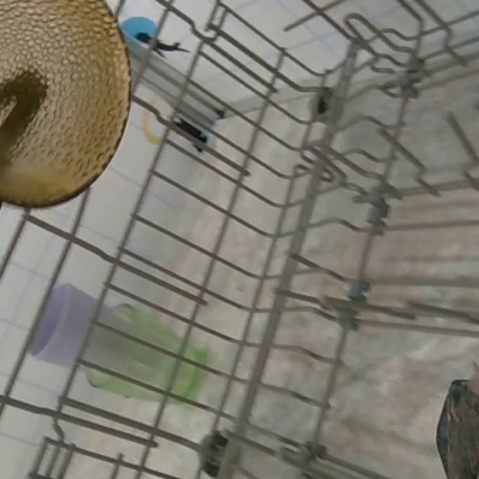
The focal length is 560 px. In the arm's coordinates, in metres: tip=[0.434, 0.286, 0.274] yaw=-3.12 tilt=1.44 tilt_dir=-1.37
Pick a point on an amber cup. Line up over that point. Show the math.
Amber cup: pixel (4, 82)
Spot straight below the gripper: right of the image
Offset right in the image: about -0.042 m
Offset up in the image: about 0.143 m
Image right, in the arm's axes = (cos(yaw), sin(yaw)) = (cos(-3.12), sin(-3.12)) = (-1.000, -0.022)
Image up, in the arm's axes = (-sin(yaw), cos(yaw)) = (0.022, -1.000)
Move = offset right * image right + offset up * image up = -0.042 * (-1.000, -0.022) + 0.143 * (0.022, -1.000) = (0.045, -0.142) m
Goal = tip + move = (0.434, 0.286) + (0.045, -0.142) = (0.479, 0.144) m
Length of the move = sqrt(0.045^2 + (-0.142)^2) = 0.149 m
Lined up already (within 0.02 m)? 0.149 >= 0.02, so no
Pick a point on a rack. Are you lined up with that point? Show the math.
Rack: pixel (337, 226)
Spot straight below the gripper: right of the image
Offset right in the image: about -0.091 m
Offset up in the image: about 0.313 m
Image right, in the arm's axes = (cos(yaw), sin(yaw)) = (cos(-3.12), sin(-3.12)) = (-1.000, -0.022)
Image up, in the arm's axes = (-sin(yaw), cos(yaw)) = (0.022, -1.000)
Move = offset right * image right + offset up * image up = -0.091 * (-1.000, -0.022) + 0.313 * (0.022, -1.000) = (0.098, -0.311) m
Goal = tip + move = (0.434, 0.286) + (0.098, -0.311) = (0.532, -0.025) m
Length of the move = sqrt(0.098^2 + (-0.311)^2) = 0.326 m
Lined up (within 0.02 m)? 0.326 >= 0.02, so no
